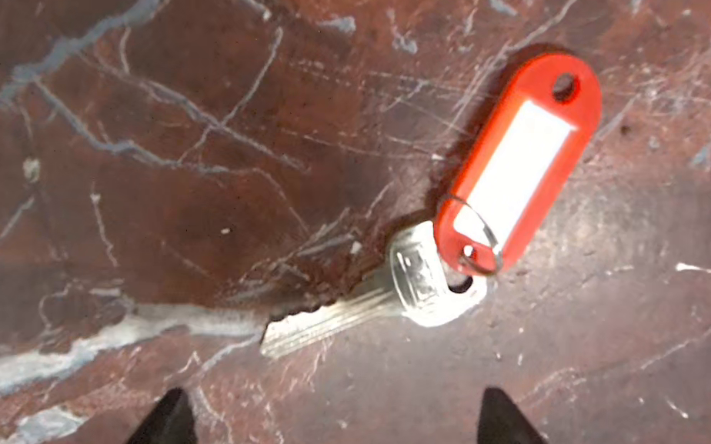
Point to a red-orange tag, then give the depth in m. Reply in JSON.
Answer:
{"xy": [526, 160], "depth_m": 0.110}

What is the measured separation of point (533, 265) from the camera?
0.125 metres

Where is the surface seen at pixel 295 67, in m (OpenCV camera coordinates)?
(-0.012, -0.029, 0.100)

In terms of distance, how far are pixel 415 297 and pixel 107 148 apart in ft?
0.239

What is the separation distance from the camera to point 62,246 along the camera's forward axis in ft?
0.356

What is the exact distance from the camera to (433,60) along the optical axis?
103 mm

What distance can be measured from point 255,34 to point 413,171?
0.043m

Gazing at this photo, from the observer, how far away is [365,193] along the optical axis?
11.3 centimetres

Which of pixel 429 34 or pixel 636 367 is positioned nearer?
pixel 429 34

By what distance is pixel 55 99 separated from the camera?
0.096m

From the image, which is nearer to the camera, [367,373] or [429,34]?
[429,34]

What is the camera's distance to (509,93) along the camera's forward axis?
0.105 metres

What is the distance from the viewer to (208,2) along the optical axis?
9.3 cm

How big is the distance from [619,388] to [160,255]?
117 millimetres

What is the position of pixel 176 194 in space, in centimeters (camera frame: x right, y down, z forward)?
(-3.7, -0.6, 10.7)

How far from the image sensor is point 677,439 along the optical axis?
0.499 feet

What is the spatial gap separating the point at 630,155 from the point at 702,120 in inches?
0.68
